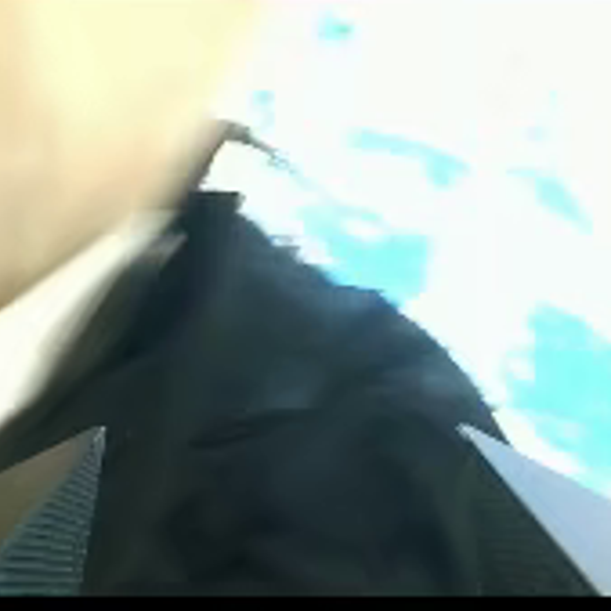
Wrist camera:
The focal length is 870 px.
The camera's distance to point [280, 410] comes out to 27.6cm.
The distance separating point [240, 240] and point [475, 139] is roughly 16.0cm.
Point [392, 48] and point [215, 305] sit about 17.0cm from each other.
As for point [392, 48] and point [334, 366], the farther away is point [392, 48].
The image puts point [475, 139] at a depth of 40.4cm.
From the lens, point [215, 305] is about 28.1cm away.
